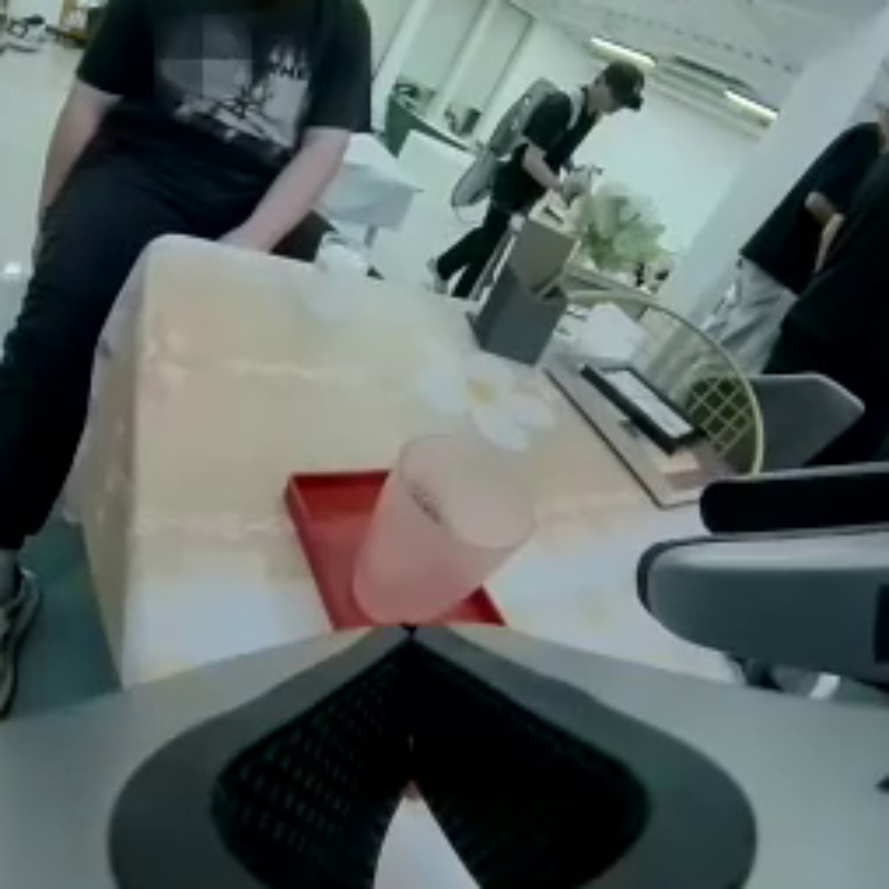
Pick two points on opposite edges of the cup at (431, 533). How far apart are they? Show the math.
Real span: about 6.7 cm
Edges: (374, 505), (496, 566)
Span in the image = sqrt((496 - 374)^2 + (566 - 505)^2) = 136 px
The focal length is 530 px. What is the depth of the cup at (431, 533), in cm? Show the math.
Distance from the camera = focal length * real span / span in the image = 530 * 6.7 / 136 = 26.1 cm
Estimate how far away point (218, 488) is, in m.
0.310
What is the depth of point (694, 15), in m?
3.864
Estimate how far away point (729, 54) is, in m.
4.024
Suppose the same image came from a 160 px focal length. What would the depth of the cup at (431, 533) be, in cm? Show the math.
Distance from the camera = focal length * real span / span in the image = 160 * 6.7 / 136 = 7.9 cm
